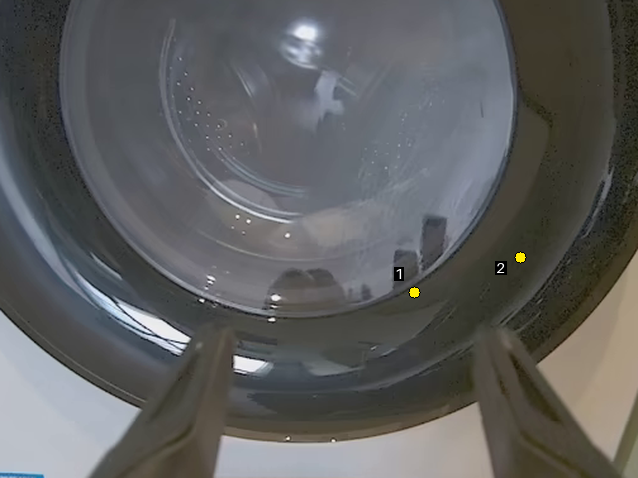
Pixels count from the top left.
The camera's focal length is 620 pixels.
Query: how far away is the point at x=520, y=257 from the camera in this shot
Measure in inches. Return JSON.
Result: {"value_in": 16.3}
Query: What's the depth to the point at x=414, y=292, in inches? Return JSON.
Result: {"value_in": 17.5}
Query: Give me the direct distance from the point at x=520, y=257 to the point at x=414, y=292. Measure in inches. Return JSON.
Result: {"value_in": 3.1}
